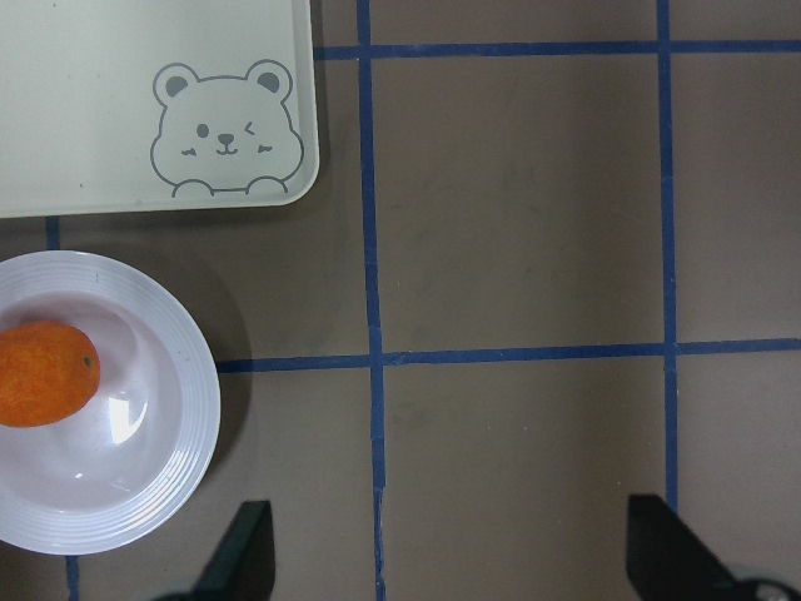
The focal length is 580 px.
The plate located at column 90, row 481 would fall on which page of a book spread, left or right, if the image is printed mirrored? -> right
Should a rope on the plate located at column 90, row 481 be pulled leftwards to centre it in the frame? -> no
